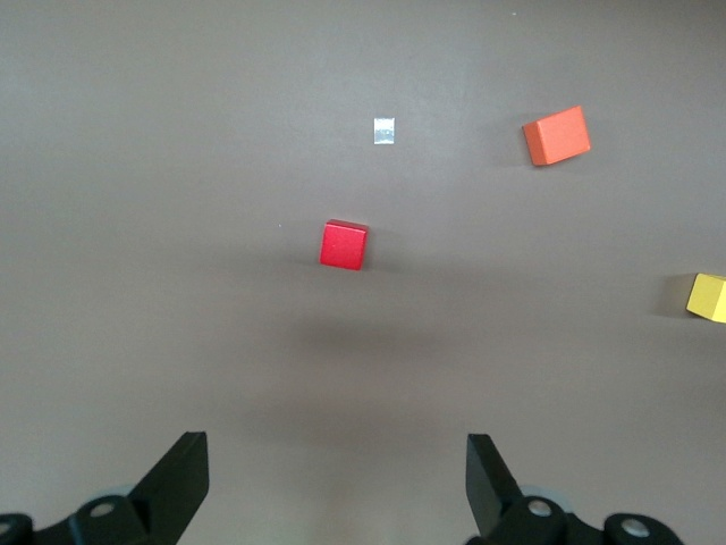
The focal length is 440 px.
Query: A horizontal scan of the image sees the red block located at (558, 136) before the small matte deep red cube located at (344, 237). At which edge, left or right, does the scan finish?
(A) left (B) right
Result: A
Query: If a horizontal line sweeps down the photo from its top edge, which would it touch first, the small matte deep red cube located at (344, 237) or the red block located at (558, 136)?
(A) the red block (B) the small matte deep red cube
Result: A
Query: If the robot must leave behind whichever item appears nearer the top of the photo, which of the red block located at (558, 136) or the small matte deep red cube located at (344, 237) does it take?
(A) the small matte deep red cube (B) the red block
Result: A
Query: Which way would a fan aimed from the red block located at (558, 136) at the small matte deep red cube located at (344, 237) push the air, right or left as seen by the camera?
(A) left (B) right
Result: A
